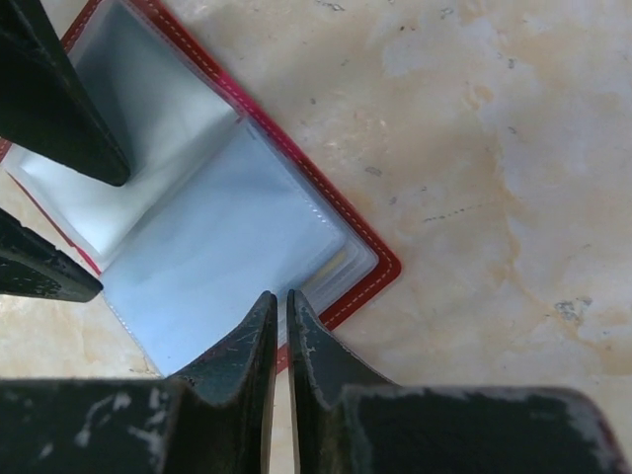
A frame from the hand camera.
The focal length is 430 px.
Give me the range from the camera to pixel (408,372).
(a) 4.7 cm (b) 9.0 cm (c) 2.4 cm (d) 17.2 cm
(d) 17.2 cm
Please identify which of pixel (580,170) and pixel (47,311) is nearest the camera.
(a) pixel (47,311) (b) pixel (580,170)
(b) pixel (580,170)
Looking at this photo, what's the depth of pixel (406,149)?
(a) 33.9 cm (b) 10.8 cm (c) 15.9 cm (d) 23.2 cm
(c) 15.9 cm
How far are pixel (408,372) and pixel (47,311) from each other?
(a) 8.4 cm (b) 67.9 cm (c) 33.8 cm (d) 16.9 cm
(d) 16.9 cm
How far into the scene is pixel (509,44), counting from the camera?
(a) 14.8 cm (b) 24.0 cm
(a) 14.8 cm
